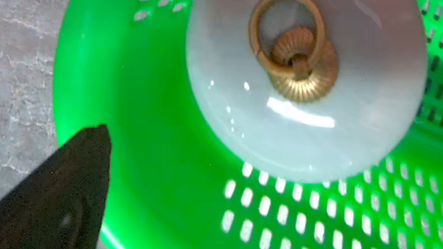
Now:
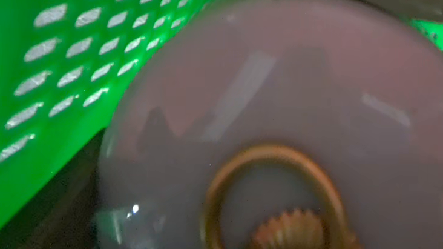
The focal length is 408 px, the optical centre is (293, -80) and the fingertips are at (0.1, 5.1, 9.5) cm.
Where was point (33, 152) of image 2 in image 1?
[150, 25]
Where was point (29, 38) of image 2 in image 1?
out of view
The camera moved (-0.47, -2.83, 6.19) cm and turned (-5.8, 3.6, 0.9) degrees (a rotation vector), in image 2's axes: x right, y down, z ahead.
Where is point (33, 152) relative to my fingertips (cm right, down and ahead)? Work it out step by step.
In image 1: (150, 25)
Lens distortion: small
With the camera's turn undone = (150, 25) rotated by (5.8, -3.6, -0.9) degrees = (125, -14)
Disparity in y = -14 - 152 = -166 px
Pixels from centre = -14 - (-80) = 66 px
Depth = (focal length × move down - pixels from centre × move ahead) / disparity = (408 × (-2.83) - 66 × 6.19) / (-166) = (-1154.64 - 408.54) / (-166) = -1563.18 / (-166) = 9.4 cm
Right of the camera ≈ -6.0 cm
Down from the camera ≈ 5.0 cm
From the fingertips = (right, down, depth) - fingertips = (-6.0, 5.0, 9.4) - (0.1, 5.1, 9.5) = (-6.1, -0.1, -0.1) cm
Between the fingers? no
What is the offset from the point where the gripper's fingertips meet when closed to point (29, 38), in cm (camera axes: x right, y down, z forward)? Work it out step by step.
In image 1: out of view, so can't triangulate
Depth by eye ≈ 8.8 cm
Right of the camera = (x - centre x) × depth / focal length = (29 - 293) × 8.8 / 408 = -5.7 cm
Down from the camera = (y - centre y) × depth / focal length = (38 - (-80)) × 8.8 / 408 = 2.5 cm
From the fingertips = (right, down, depth) - fingertips = (-5.7, 2.5, 8.8) - (0.1, 5.1, 9.5) = (-5.8, -2.6, -0.7) cm
Between the fingers? no
